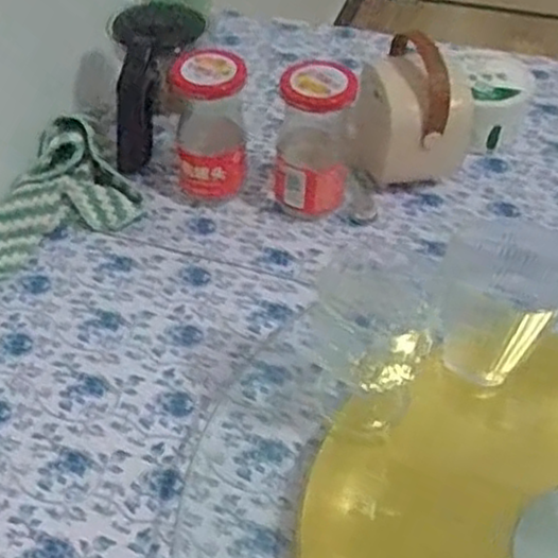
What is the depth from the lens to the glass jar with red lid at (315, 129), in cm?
61.4
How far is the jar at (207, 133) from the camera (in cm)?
63.6
